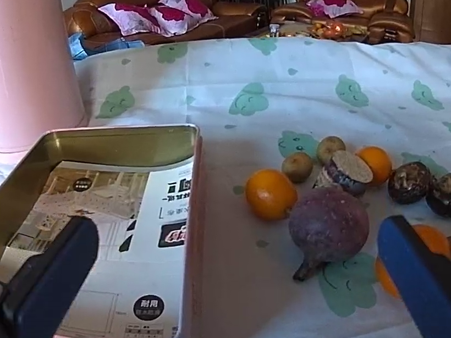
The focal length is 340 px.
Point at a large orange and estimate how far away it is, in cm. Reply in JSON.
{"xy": [269, 192], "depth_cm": 23.0}
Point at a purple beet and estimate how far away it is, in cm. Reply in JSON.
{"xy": [327, 221], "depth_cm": 18.1}
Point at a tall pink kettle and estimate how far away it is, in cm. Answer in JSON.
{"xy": [18, 67], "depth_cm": 28.6}
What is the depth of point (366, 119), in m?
0.376
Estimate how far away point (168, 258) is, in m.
0.204
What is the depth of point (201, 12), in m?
3.025
